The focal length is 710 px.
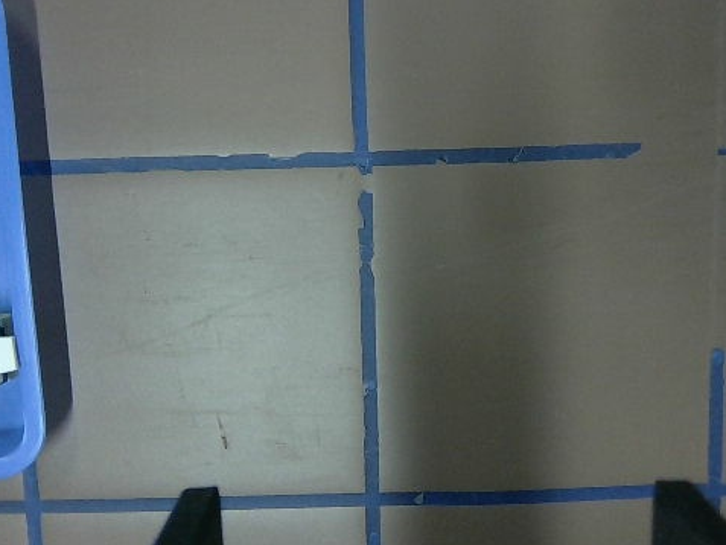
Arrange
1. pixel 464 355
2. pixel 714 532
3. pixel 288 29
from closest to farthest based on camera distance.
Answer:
pixel 714 532
pixel 288 29
pixel 464 355

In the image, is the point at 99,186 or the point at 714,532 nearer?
the point at 714,532

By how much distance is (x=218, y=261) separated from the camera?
48.5cm

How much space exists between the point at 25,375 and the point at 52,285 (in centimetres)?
6.2

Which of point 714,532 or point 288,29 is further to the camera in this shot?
point 288,29

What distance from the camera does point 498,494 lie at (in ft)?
1.660

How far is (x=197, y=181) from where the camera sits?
47.7 centimetres

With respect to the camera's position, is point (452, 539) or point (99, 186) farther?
point (452, 539)

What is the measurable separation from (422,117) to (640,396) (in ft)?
0.806

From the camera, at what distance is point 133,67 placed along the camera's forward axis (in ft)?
1.529

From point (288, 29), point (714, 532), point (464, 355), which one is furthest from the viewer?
point (464, 355)

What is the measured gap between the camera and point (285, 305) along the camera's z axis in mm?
489

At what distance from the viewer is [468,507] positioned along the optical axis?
50.8 centimetres

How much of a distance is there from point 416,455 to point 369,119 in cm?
23.7

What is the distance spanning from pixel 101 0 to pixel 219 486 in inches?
13.42

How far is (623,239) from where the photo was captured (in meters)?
0.477

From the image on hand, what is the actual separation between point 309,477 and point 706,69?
38.9 centimetres

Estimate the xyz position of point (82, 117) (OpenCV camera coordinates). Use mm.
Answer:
(-187, -103, 472)

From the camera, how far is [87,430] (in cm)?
50.5

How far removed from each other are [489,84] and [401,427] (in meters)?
0.243

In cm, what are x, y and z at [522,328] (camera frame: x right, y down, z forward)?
(11.0, 3.8, 48.7)

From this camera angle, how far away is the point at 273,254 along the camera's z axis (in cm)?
48.3

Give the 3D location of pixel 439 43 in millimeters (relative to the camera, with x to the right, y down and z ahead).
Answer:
(50, -151, 460)
